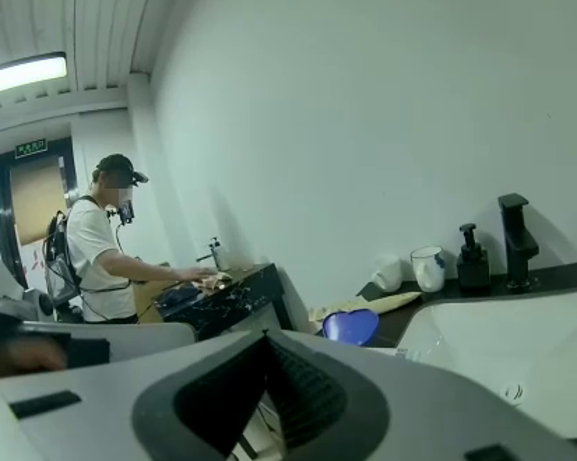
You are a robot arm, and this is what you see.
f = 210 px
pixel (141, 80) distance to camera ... 62.0 inches
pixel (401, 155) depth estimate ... 18.7 inches
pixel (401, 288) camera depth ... 20.7 inches
